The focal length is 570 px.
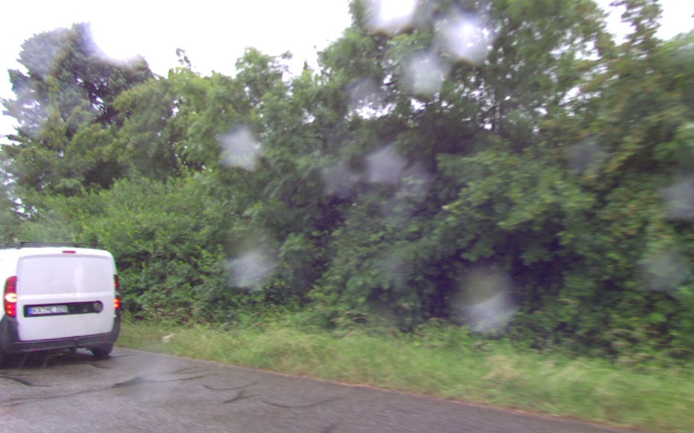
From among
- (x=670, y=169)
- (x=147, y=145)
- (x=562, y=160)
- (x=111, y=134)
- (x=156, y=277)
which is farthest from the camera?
(x=111, y=134)

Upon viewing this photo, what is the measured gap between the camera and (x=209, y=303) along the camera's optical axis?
10593 millimetres

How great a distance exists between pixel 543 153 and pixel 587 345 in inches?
109

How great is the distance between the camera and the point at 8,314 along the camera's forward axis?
334 inches

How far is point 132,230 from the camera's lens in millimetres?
12769

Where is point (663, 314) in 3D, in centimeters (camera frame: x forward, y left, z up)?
(680, -397, -119)

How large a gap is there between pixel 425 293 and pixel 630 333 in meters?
3.26

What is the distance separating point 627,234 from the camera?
701 cm

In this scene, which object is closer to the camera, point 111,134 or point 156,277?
point 156,277

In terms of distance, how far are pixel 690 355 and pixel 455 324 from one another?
156 inches

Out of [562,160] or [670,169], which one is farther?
[562,160]

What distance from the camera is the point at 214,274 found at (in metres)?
10.4

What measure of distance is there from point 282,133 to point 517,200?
13.3 ft

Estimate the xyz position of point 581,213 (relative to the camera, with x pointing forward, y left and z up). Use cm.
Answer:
(719, -304, 5)

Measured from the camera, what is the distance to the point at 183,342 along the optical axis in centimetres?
1004

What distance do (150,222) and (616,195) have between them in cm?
865

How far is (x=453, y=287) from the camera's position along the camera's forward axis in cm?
1016

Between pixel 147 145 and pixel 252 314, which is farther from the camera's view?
pixel 147 145

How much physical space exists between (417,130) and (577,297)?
11.9 ft

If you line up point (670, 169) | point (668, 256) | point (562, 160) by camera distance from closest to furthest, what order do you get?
point (668, 256), point (670, 169), point (562, 160)

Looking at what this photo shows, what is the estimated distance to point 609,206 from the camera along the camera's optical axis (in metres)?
7.86

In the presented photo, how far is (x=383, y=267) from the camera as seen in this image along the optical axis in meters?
9.11

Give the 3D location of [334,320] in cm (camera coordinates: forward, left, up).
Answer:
(946, 19, -170)
